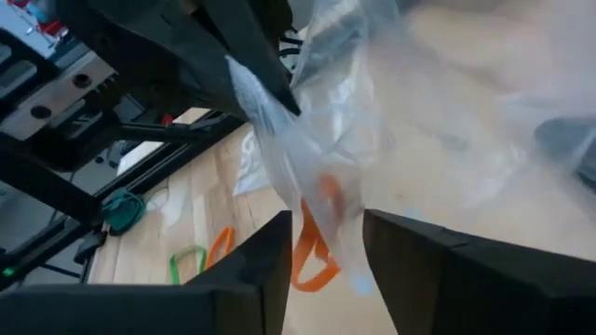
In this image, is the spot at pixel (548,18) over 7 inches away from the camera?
Yep
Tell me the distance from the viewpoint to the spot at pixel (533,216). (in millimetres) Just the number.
200
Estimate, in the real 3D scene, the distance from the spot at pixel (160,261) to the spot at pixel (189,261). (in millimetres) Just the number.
53
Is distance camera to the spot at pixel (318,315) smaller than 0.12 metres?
Nope
